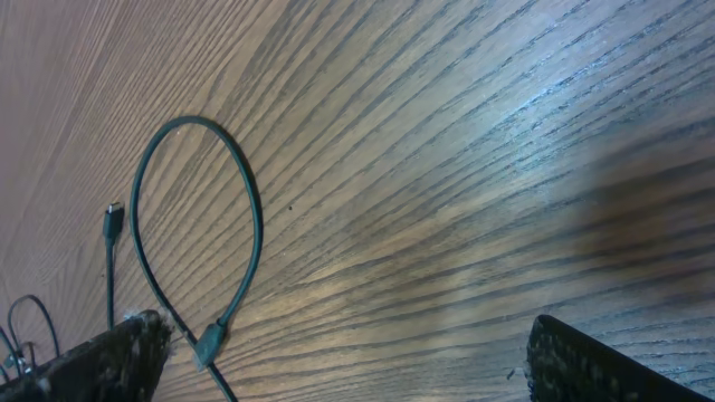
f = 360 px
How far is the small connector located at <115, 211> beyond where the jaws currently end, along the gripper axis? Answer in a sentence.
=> Depth-wise, along the approach, the small connector located at <115, 211> lies in front of the fingers by 17.8 centimetres.
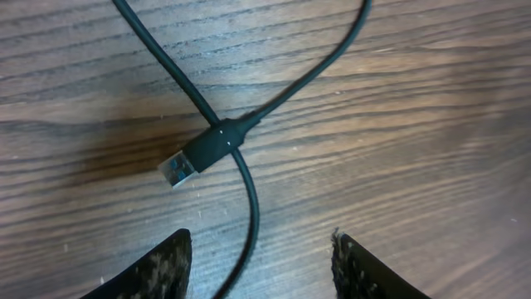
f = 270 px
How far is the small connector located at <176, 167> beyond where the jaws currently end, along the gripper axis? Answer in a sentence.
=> Depth-wise, along the approach, the small connector located at <176, 167> lies in front of the fingers by 3.1 centimetres.
